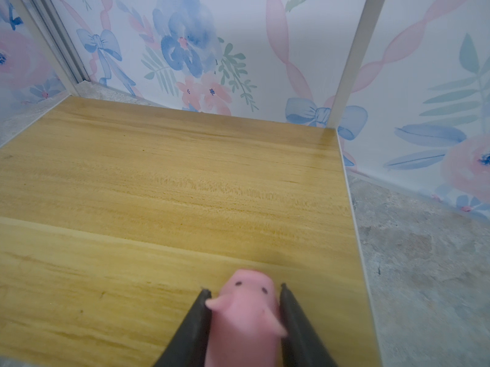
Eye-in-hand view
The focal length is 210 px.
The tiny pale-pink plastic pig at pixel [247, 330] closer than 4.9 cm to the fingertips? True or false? true
